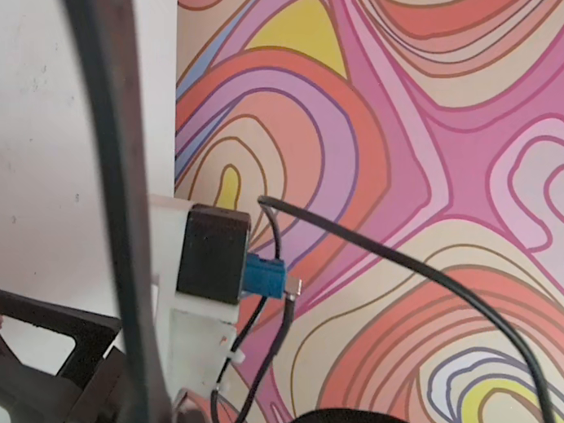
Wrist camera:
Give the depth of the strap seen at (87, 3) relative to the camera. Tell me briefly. The range from the camera to the strap seen at (87, 3) is 4 cm.
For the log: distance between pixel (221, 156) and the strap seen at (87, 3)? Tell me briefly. Pixel (221, 156) and the strap seen at (87, 3) sit about 62 cm from each other.
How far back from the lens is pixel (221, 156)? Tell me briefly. Seen from the camera, pixel (221, 156) lies at a depth of 65 cm.
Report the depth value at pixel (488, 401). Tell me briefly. The z-distance from the camera to pixel (488, 401) is 64 cm.
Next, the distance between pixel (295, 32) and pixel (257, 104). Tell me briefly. The straight-line distance between pixel (295, 32) and pixel (257, 104) is 9 cm.
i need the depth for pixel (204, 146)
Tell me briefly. Along the camera's viewing axis, pixel (204, 146) is 65 cm out.
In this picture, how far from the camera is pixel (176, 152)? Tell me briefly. The estimated depth of pixel (176, 152) from the camera is 66 cm.
